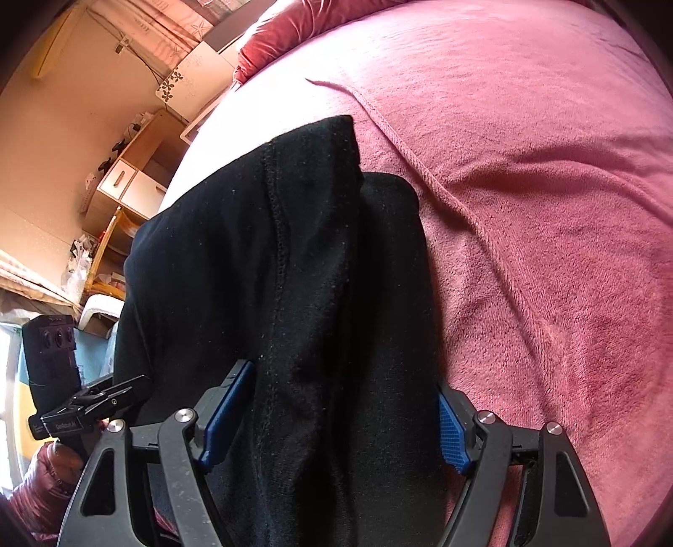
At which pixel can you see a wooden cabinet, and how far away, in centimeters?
(130,177), 110.1 centimeters

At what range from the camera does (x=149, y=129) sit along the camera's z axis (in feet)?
4.348

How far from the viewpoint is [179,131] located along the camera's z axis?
5.050 feet

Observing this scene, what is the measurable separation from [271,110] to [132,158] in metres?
1.699

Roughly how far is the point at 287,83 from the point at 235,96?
1.400 ft

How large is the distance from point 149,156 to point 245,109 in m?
1.752

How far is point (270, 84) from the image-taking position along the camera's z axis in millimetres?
402

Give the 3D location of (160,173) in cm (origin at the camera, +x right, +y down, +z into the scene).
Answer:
(-149.8, -104.5, 169.1)

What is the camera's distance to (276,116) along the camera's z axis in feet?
0.877

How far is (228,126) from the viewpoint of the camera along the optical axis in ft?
1.311

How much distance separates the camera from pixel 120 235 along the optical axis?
106.7 cm

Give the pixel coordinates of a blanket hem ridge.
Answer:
[420,168]

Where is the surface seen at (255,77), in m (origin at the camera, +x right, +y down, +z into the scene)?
(-0.252, -0.702, 0.591)

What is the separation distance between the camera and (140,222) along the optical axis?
3.889 feet

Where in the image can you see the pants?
(294, 274)

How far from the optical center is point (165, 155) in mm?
1678

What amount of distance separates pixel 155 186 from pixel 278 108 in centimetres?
152.5
